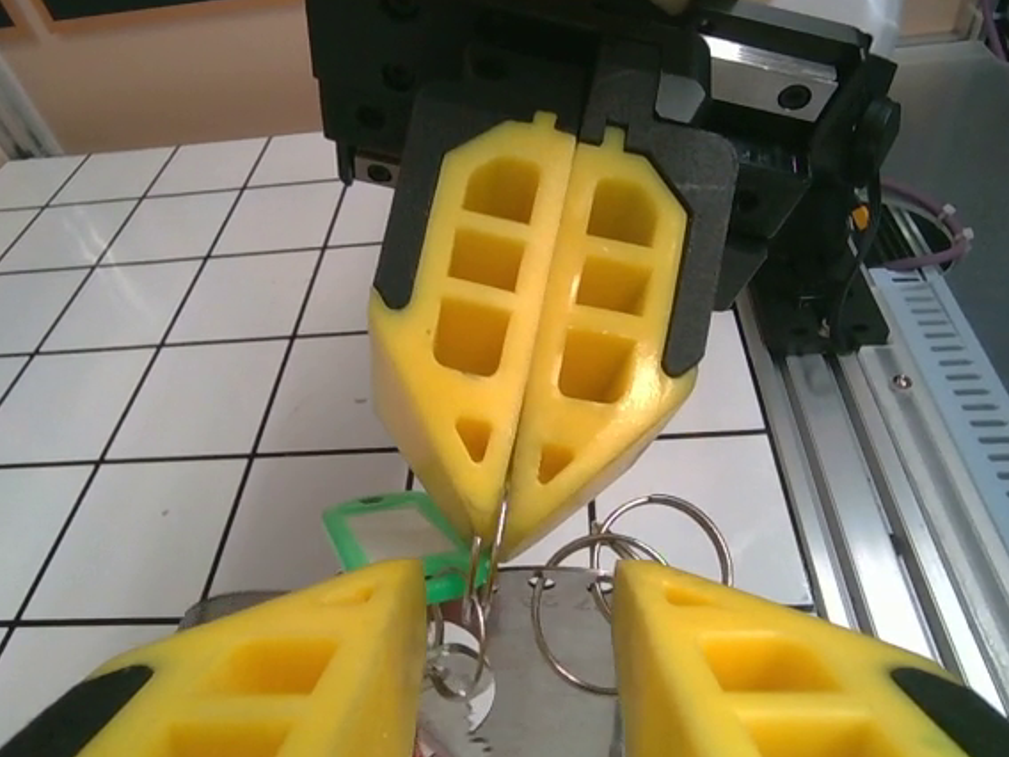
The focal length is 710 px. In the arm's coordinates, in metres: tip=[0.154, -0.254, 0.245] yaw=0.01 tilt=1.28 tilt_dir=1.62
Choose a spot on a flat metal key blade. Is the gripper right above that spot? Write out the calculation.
Flat metal key blade: at (480, 701)
Where the gripper would land: below the picture
Gap right in the picture: about -0.044 m
Gap up in the picture: about 0.067 m
Picture right, in the arm's axes = (cos(yaw), sin(yaw)) = (cos(0.01), sin(0.01)) = (1.000, 0.010)
Picture up, in the arm's axes = (-sin(yaw), cos(yaw)) = (-0.010, 1.000)
Move = gap right * picture right + gap up * picture up = -0.044 * (1.000, 0.010) + 0.067 * (-0.010, 1.000) = (-0.045, 0.067) m
New position = tip + move = (0.154, -0.254) + (-0.045, 0.067) = (0.109, -0.187) m
Distance to move = sqrt((-0.045)^2 + 0.067^2) = 0.081 m
Lined up (within 0.02 m)? 0.081 >= 0.02, so no
